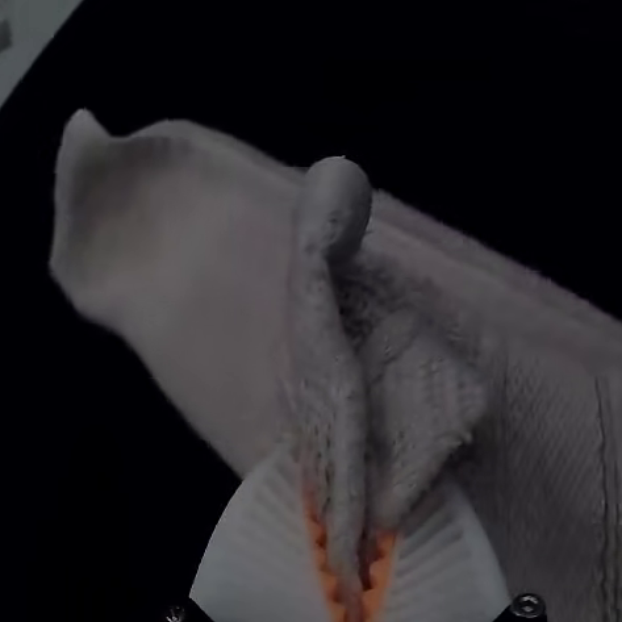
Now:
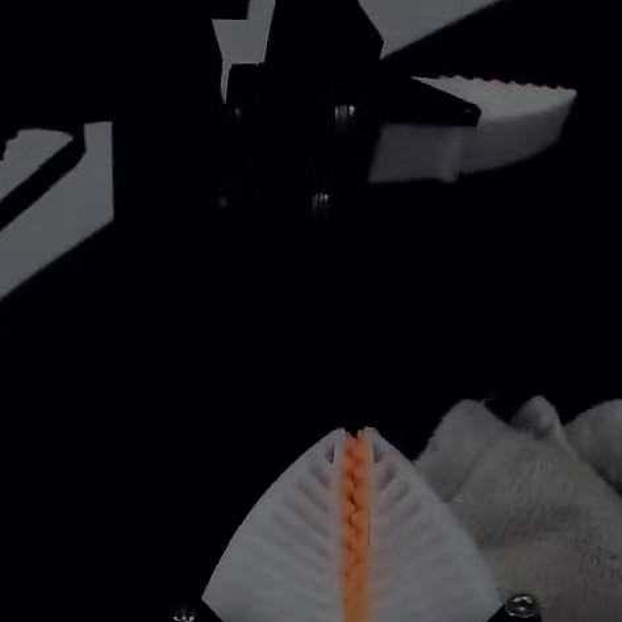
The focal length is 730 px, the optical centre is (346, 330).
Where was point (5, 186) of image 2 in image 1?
out of view
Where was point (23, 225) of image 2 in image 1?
out of view
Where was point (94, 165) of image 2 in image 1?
out of view
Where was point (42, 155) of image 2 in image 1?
out of view
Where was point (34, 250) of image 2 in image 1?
out of view
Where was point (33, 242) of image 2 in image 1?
out of view
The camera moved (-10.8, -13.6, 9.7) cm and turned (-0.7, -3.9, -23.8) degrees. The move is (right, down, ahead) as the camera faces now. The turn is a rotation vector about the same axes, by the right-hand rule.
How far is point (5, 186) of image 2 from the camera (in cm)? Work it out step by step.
Match in image 1: out of view, so can't triangulate
Estimated depth ≈ 49.7 cm
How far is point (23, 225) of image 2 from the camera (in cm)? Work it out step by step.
Match in image 1: out of view, so can't triangulate
Estimated depth ≈ 44.7 cm
